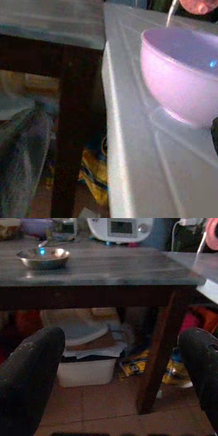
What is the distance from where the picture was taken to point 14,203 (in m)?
0.071

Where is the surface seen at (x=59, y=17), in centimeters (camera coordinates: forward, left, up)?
(45.4, 8.9, 16.4)

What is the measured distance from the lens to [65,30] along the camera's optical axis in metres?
0.401

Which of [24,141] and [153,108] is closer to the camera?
[24,141]

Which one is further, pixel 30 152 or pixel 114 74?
pixel 114 74

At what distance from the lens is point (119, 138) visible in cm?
20.2

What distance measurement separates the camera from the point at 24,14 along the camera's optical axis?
0.430 m

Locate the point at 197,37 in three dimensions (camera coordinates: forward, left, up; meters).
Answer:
(0.286, -0.100, 0.081)

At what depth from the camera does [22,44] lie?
1.348 ft

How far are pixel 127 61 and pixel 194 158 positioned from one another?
0.181 metres

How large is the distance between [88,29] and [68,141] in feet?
0.788

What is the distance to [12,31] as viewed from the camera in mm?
385

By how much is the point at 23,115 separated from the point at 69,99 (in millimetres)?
391

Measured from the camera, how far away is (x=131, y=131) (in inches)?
8.25

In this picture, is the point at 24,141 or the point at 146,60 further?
the point at 146,60

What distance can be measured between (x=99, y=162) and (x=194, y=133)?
646 millimetres

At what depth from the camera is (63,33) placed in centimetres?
39.3

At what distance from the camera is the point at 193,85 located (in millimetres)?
187

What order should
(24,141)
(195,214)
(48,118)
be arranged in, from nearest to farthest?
1. (24,141)
2. (48,118)
3. (195,214)

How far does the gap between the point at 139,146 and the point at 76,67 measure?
10.73 inches

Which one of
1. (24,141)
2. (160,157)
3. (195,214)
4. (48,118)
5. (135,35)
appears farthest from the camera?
(135,35)

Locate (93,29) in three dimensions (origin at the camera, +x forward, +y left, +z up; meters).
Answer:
(0.433, 0.026, 0.136)
